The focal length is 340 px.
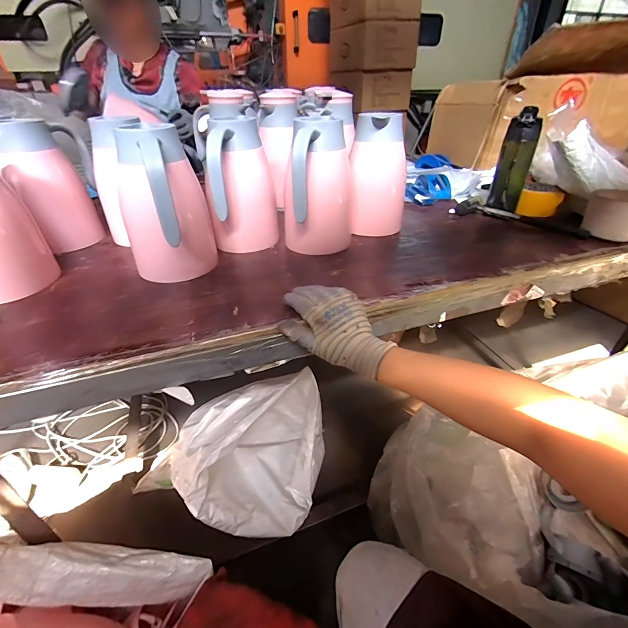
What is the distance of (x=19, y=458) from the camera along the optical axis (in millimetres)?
1057

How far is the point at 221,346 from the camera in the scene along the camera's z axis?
449 mm

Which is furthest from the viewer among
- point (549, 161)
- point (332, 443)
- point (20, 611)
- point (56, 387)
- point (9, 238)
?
point (332, 443)

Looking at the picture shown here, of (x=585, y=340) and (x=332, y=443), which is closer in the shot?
(x=332, y=443)

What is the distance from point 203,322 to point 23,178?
46.0cm

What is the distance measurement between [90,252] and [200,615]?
0.645 metres

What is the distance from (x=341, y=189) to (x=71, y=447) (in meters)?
1.190

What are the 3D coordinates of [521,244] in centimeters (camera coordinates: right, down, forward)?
(43.7, -14.6, 71.0)

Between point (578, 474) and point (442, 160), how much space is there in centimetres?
118.6

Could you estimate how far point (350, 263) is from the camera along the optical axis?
25.12 inches

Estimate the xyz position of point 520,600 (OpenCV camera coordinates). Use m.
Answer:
(0.297, 0.411, 0.484)

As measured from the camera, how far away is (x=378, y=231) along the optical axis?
0.744m

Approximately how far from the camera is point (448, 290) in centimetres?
53.7

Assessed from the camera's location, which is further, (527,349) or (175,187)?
(527,349)

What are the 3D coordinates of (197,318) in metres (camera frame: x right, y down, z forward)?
(-0.167, 0.007, 0.482)

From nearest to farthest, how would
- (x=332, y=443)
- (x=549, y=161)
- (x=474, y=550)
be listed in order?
(x=474, y=550), (x=549, y=161), (x=332, y=443)

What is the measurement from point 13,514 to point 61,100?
122.3 centimetres

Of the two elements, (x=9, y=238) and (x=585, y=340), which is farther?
(x=585, y=340)

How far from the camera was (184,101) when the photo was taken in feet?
4.375

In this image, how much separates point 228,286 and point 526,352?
1.527 metres

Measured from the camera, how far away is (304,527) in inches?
32.12

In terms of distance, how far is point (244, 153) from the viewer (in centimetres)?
59.8

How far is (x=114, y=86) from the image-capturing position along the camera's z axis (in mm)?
1256
